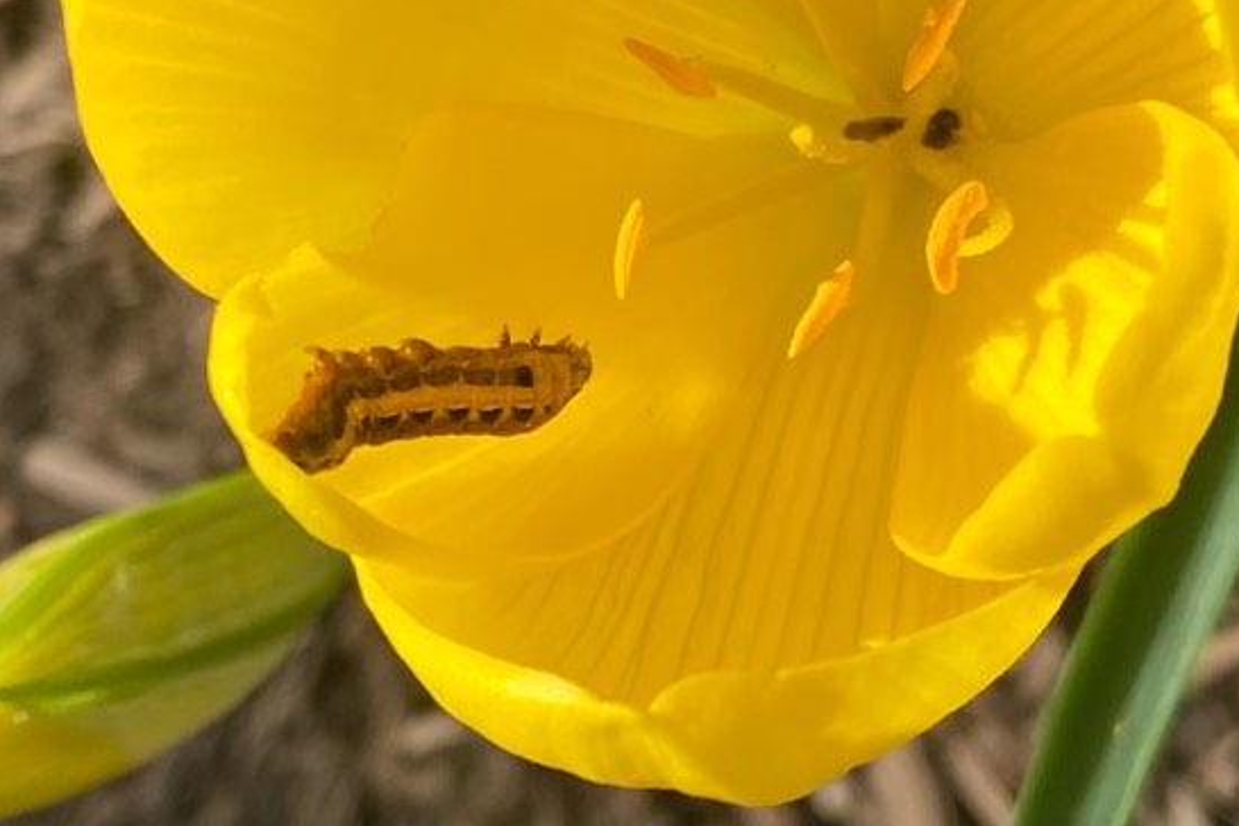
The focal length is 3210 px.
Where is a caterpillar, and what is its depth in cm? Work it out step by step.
Location: (427, 395)
Opposite edges: (273, 432), (591, 366)
Span in the image = √((591 − 273)² + (432 − 366)²) = 325 px
Actual span ≈ 1.3 cm
Distance = focal length × actual span / span in the image = 3210 × 1.3 / 325 = 12.8 cm
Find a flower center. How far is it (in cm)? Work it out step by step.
Location: (852, 137)
Opposite edges: (629, 41), (1001, 237)
Span in the image = √((1001 − 629)² + (237 − 41)²) = 420 px
Actual span ≈ 1.9 cm
Distance = focal length × actual span / span in the image = 3210 × 1.9 / 420 = 14.5 cm
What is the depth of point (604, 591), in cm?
13.7
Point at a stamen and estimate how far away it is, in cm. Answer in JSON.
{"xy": [958, 232], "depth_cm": 13.7}
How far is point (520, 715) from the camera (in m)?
0.124
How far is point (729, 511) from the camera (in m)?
0.140
